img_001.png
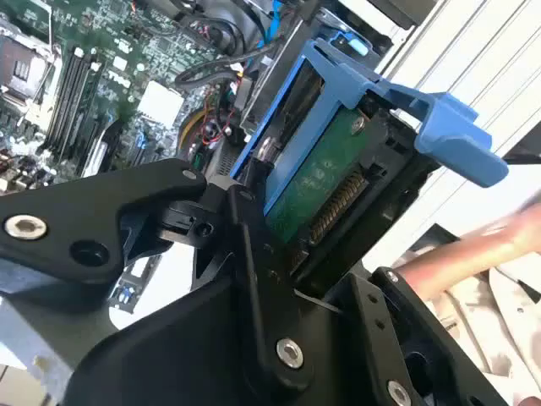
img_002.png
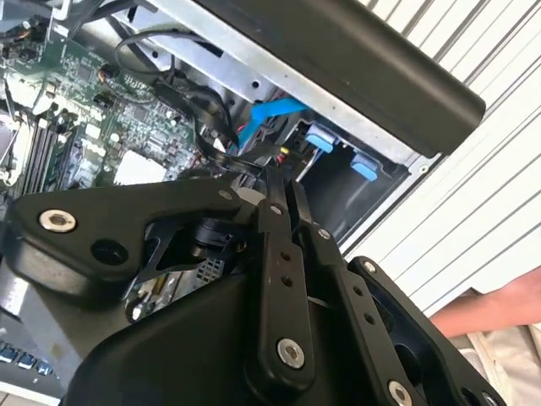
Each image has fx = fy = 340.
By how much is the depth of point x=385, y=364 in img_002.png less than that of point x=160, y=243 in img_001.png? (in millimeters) 36
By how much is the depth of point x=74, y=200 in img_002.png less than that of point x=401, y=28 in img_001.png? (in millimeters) 164
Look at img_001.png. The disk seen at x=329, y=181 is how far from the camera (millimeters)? 107
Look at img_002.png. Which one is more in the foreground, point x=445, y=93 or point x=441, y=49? point x=445, y=93
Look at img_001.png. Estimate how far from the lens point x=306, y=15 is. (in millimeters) 222
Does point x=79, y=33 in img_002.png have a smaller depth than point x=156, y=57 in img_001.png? Yes
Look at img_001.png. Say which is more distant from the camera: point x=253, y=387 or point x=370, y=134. point x=370, y=134
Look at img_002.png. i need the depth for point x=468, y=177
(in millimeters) 357
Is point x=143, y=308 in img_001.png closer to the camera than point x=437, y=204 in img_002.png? No
